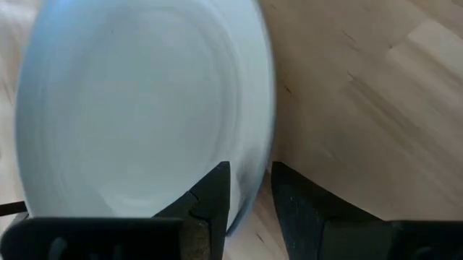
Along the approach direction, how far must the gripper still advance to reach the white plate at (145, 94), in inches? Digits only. 2.0
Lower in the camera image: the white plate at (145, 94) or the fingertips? the fingertips
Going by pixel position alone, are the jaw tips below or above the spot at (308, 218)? above
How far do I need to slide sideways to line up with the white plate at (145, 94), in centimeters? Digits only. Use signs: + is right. -6.6
